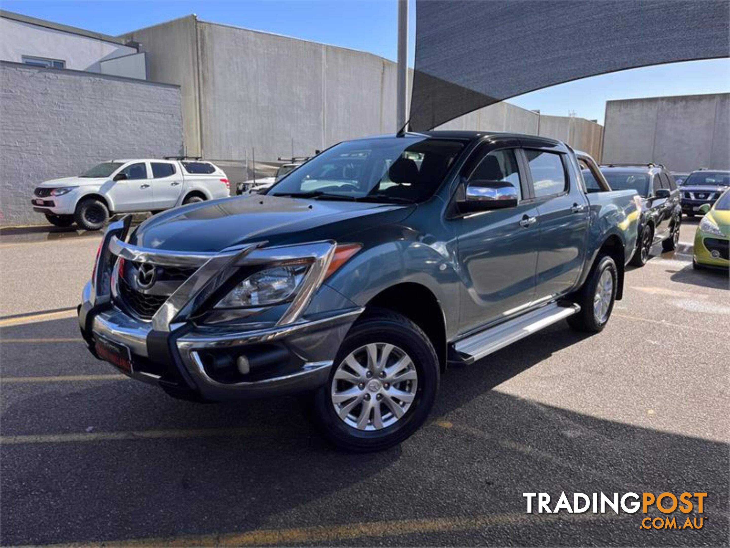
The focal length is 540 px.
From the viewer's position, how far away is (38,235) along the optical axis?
13.8 metres

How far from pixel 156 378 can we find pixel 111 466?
2.30 ft

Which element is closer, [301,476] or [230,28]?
[301,476]

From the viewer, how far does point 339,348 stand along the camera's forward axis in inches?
113

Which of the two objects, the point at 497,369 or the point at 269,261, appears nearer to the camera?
the point at 269,261

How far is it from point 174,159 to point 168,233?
53.1ft

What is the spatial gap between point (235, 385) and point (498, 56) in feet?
25.7

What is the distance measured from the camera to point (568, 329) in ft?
19.0

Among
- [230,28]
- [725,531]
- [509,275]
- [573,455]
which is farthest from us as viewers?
[230,28]

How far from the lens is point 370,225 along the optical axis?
10.2ft

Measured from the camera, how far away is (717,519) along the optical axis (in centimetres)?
267

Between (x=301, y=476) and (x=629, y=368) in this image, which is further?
(x=629, y=368)

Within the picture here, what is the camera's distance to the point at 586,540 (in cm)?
250

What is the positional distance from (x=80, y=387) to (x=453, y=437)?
9.13 ft

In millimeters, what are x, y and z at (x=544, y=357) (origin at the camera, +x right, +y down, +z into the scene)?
(1650, 762, 4941)

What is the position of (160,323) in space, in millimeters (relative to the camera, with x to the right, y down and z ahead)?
(-1038, 249, 2730)

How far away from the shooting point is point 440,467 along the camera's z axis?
3068 millimetres

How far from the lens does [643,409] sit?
3.84 metres

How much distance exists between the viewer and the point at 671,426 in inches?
141

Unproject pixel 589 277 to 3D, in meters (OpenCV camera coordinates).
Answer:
(2.25, 0.04, 5.39)

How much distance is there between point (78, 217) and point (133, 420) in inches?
484

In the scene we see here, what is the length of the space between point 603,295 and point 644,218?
4720 mm

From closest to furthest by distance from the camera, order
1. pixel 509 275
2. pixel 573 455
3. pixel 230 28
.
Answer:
pixel 573 455 → pixel 509 275 → pixel 230 28
